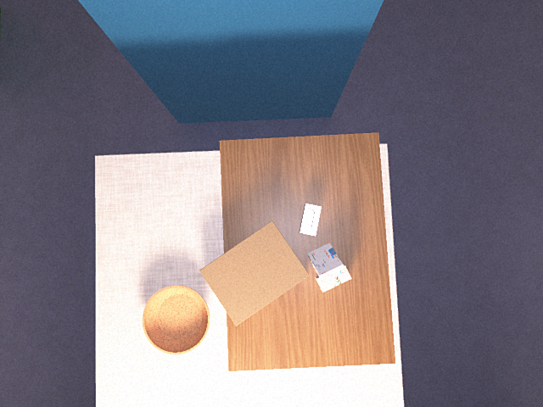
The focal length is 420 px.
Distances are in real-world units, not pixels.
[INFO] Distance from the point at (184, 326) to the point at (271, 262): 24.7 cm
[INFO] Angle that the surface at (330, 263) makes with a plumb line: 43°
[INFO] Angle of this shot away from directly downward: 5°
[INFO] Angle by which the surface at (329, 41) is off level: 90°
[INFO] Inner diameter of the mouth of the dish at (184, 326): 13.6 cm
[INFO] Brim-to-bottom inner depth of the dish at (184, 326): 3.6 cm
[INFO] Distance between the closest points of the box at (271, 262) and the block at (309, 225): 3.5 cm
